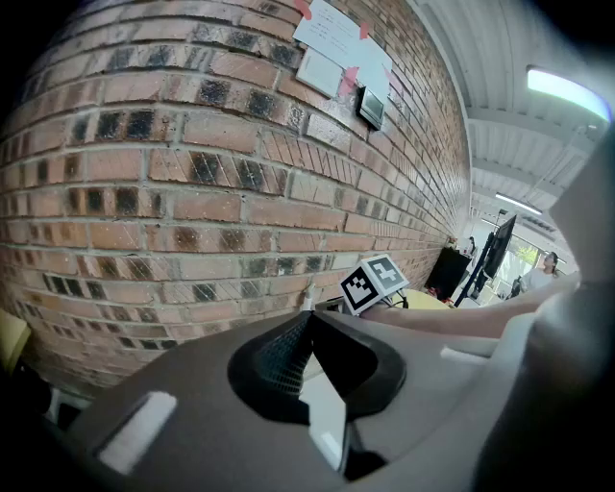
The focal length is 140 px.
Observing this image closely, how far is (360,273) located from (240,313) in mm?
306

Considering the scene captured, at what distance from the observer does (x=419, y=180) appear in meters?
0.53

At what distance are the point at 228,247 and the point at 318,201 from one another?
0.21 meters

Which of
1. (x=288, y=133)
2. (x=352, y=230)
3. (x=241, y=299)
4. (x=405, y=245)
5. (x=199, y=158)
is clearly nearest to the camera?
(x=199, y=158)

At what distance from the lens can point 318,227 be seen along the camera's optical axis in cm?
34.2

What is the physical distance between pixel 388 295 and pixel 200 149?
35.1cm

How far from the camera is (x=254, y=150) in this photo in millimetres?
208

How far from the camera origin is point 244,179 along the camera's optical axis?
0.723ft

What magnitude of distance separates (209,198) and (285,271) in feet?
0.74

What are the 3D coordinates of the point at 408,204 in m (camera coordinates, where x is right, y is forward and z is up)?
(0.436, 0.547, 0.175)

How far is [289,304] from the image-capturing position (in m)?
0.40

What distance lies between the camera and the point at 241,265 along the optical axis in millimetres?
282

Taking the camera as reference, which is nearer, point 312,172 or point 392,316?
point 392,316

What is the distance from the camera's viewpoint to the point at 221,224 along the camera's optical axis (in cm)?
23.1

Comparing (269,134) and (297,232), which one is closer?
(269,134)

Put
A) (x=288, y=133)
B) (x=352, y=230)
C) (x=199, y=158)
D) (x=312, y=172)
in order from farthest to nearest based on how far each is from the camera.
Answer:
(x=352, y=230)
(x=312, y=172)
(x=288, y=133)
(x=199, y=158)

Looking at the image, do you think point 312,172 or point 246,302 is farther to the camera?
point 246,302

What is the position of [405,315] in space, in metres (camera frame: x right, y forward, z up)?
(0.134, 0.166, -0.098)

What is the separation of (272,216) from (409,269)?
1.07 meters

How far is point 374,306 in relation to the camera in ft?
0.65

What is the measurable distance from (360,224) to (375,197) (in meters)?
0.10

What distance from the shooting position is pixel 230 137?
0.592ft

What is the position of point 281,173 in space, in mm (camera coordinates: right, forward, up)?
(-50, 247, 130)
